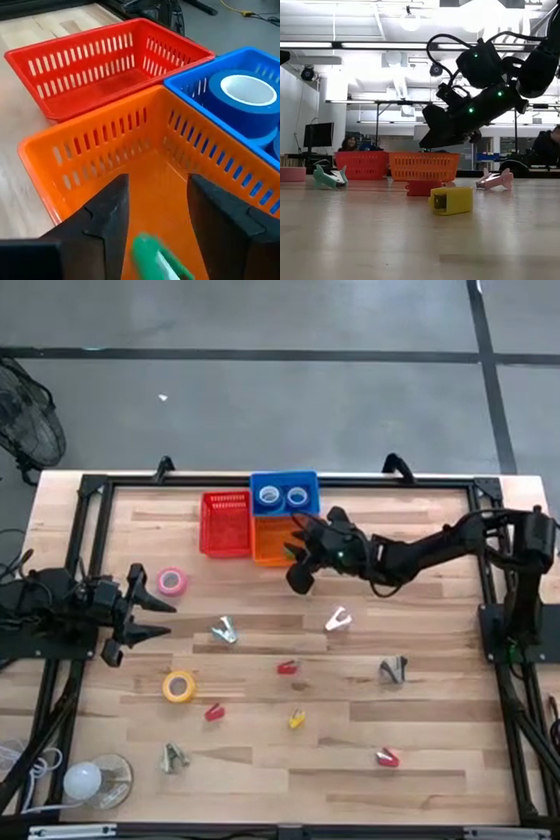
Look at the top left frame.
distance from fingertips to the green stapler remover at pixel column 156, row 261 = 5.8 cm.
